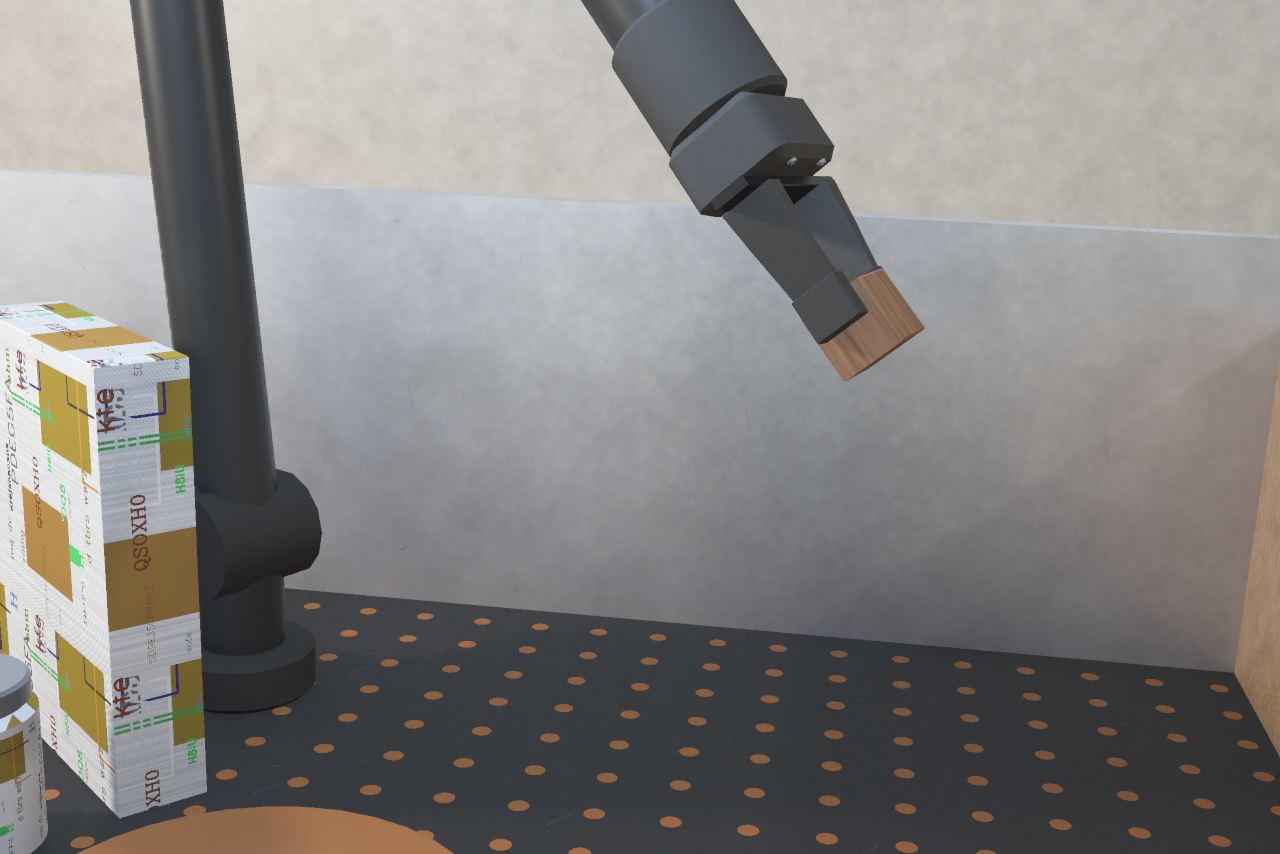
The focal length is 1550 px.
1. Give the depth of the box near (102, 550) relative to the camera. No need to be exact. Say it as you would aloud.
Eighty-six centimetres.
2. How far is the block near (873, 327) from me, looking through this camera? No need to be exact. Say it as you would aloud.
Seventy centimetres.
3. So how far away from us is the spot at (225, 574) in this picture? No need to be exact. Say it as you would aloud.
One hundred one centimetres.
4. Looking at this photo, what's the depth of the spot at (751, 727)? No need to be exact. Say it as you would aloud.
One hundred five centimetres.
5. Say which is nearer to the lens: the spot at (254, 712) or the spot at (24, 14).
The spot at (254, 712).
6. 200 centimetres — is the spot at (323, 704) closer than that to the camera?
Yes.
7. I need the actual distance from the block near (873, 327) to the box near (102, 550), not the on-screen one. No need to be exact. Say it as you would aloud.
Forty-five centimetres.
